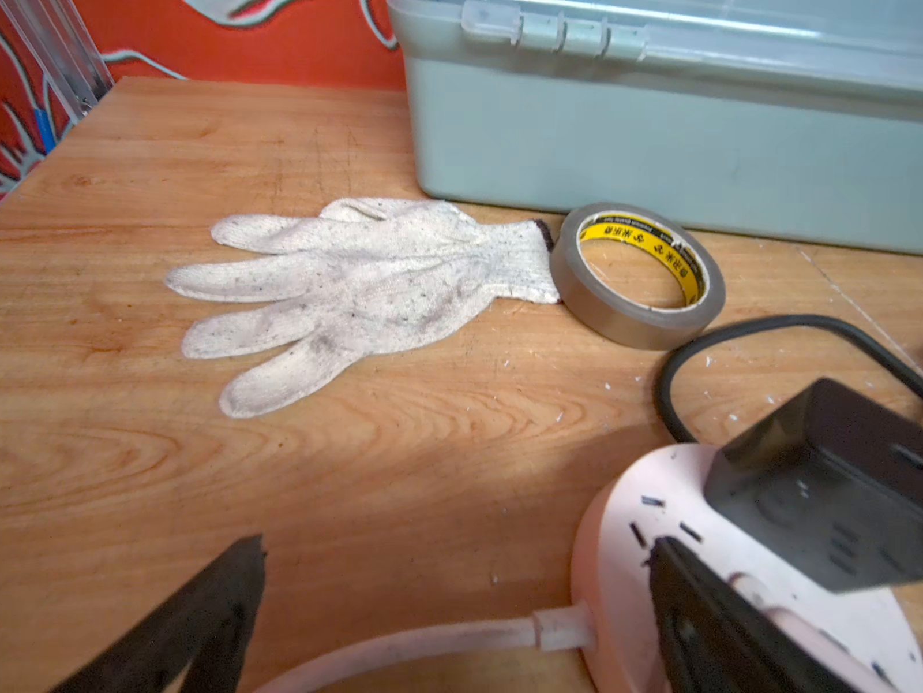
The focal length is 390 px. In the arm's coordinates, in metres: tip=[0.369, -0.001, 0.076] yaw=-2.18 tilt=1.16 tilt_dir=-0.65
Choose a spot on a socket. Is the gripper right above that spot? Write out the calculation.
Socket: at (611, 528)
Where the gripper would land: (438, 596)
Offset right in the picture ~ 0.058 m
Offset up in the picture ~ 0.016 m
Picture right, in the arm's axes = (cos(yaw), sin(yaw)) = (cos(-2.18), sin(-2.18)) = (-0.572, -0.820)
Picture up, in the arm's axes = (-sin(yaw), cos(yaw)) = (0.820, -0.572)
Move = offset right * picture right + offset up * picture up = 0.058 * (-0.572, -0.820) + 0.016 * (0.820, -0.572) = (-0.020, -0.057) m
New position = tip + move = (0.369, -0.001) + (-0.020, -0.057) = (0.349, -0.058) m
Length of the move = sqrt((-0.020)**2 + (-0.057)**2) = 0.060 m
Lined up (within 0.02 m)? 0.060 >= 0.02, so no
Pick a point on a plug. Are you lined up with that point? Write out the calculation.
Plug: at (851, 479)
Where the gripper would land: (438, 596)
Offset right in the picture ~ 0.103 m
Offset up in the picture ~ 0.015 m
Picture right, in the arm's axes = (cos(yaw), sin(yaw)) = (cos(-2.18), sin(-2.18)) = (-0.572, -0.820)
Picture up, in the arm's axes = (-sin(yaw), cos(yaw)) = (0.820, -0.572)
Move = offset right * picture right + offset up * picture up = 0.103 * (-0.572, -0.820) + 0.015 * (0.820, -0.572) = (-0.047, -0.093) m
New position = tip + move = (0.369, -0.001) + (-0.047, -0.093) = (0.322, -0.094) m
Length of the move = sqrt((-0.047)**2 + (-0.093)**2) = 0.104 m
Lined up (within 0.02 m)? 0.104 >= 0.02, so no
